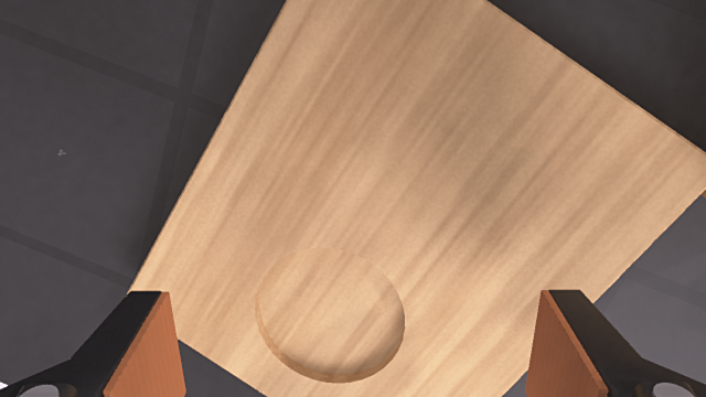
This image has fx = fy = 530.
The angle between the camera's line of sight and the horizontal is 70 degrees.
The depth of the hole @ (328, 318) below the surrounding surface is 0.3 centimetres.
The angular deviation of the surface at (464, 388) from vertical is 90 degrees.
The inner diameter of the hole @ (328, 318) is 3.6 centimetres.
